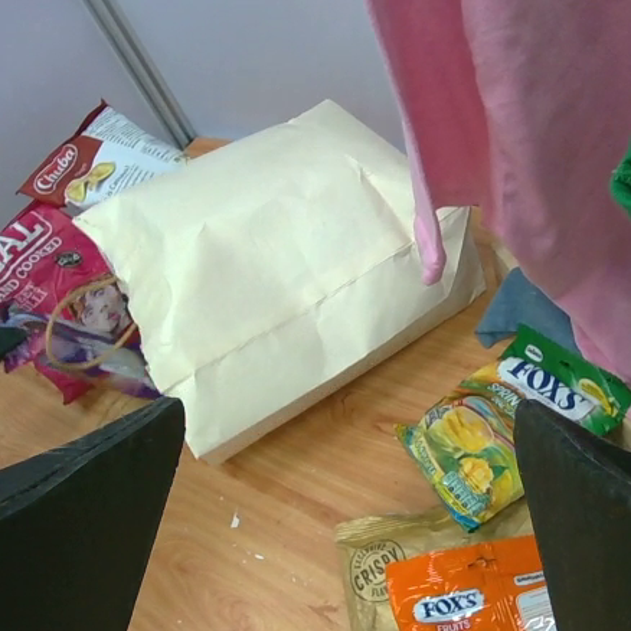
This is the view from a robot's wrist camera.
[request] If the image is turned a quarter turn counterclockwise, does the orange packet at (471, 605) end up higher or lower than the tan packet at (376, 540)?
[reply] higher
[request] If one person said the tan packet at (376, 540) is left of the orange packet at (471, 605) and another said the orange packet at (471, 605) is left of the tan packet at (376, 540), which claim would be right, the second claim or the first claim?
[reply] the first claim
